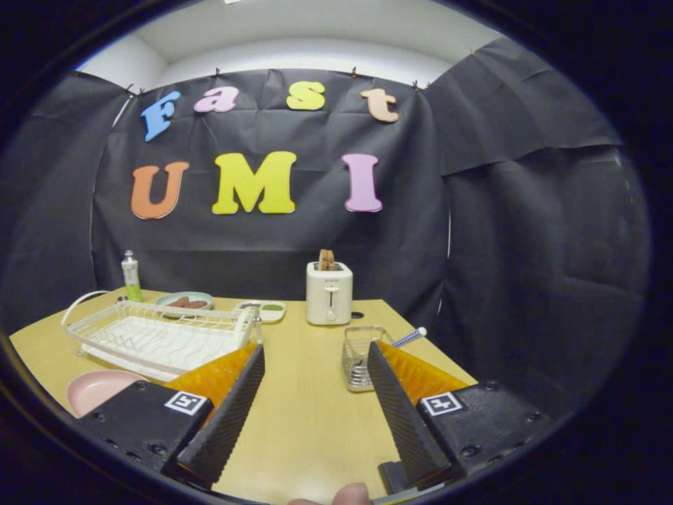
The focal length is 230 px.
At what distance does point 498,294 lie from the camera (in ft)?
2.247

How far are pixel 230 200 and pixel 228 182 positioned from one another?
0.092 meters

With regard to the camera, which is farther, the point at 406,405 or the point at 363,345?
the point at 363,345

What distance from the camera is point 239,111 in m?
0.813

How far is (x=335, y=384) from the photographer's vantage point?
311mm

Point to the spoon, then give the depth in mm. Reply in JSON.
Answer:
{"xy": [410, 338], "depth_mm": 279}

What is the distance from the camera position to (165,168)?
75.1 centimetres

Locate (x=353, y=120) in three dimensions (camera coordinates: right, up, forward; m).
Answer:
(0.100, 0.759, 0.944)

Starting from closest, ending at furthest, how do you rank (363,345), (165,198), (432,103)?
(363,345) < (165,198) < (432,103)

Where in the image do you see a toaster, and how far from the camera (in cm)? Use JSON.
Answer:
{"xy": [329, 293], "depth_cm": 58.0}

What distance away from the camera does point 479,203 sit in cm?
80.0

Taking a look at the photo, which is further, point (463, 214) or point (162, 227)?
point (463, 214)

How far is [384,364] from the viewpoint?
10.8 cm

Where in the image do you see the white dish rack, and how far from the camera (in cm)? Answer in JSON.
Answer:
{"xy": [162, 337], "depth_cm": 36.6}

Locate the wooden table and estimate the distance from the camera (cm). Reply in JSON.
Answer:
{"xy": [306, 414], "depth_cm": 22.6}

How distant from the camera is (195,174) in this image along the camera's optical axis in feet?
2.617

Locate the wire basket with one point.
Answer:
[361,356]

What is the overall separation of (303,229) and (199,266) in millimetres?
482

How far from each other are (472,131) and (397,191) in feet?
1.724

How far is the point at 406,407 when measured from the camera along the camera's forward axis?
0.066m

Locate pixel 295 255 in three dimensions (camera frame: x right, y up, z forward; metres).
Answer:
(-0.167, -0.014, 0.913)

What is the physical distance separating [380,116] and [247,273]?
1.109 metres
